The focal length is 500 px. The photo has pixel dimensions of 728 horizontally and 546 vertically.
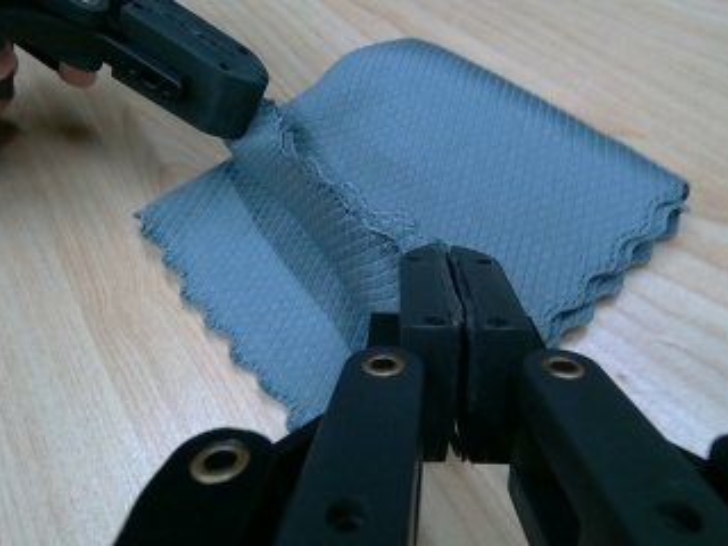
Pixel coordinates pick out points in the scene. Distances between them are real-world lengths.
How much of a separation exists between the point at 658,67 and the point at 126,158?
0.670ft

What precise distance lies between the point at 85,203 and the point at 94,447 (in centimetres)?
9.4

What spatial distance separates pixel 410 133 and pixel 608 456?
0.130 metres

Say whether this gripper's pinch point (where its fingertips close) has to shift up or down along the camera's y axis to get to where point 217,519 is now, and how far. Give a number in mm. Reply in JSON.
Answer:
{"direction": "down", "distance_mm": 18}

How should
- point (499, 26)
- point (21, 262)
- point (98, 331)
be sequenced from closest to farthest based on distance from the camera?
point (98, 331), point (21, 262), point (499, 26)

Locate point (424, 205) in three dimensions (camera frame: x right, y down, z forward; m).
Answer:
(0.018, -0.019, 0.143)

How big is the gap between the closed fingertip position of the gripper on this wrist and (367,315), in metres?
0.021

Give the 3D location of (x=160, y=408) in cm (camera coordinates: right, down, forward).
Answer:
(-5.4, 3.6, 13.7)

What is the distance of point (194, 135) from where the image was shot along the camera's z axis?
0.198 m

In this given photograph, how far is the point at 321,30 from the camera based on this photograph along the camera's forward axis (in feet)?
0.735

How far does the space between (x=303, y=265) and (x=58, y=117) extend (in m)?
0.150

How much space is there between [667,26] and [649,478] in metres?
0.204

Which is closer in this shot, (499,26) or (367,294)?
(367,294)

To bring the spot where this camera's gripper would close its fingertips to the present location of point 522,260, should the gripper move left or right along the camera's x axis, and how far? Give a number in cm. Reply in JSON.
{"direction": "right", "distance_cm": 2.3}

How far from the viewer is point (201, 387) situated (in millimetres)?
138

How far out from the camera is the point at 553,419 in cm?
5.8

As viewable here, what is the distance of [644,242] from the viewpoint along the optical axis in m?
0.131

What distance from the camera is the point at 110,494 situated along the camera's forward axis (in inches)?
4.97

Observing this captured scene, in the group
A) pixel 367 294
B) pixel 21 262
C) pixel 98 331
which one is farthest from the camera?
pixel 21 262

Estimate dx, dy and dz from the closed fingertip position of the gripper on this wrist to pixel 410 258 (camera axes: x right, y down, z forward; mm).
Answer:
(-9, -9, -12)

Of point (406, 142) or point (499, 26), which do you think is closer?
point (406, 142)

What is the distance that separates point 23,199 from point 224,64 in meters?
0.106

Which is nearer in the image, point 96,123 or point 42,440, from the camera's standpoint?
point 42,440

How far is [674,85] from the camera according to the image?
0.167 meters

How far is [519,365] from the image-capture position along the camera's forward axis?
0.072m

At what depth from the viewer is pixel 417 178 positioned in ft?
0.498

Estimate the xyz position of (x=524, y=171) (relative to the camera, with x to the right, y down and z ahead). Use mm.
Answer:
(47, -30, 142)
